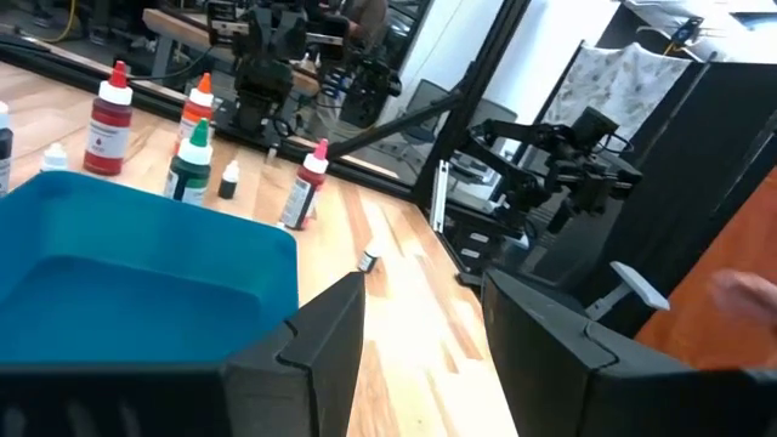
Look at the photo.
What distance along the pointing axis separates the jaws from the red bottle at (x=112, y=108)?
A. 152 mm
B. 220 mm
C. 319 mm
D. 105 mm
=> C
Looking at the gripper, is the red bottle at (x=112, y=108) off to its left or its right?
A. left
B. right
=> A
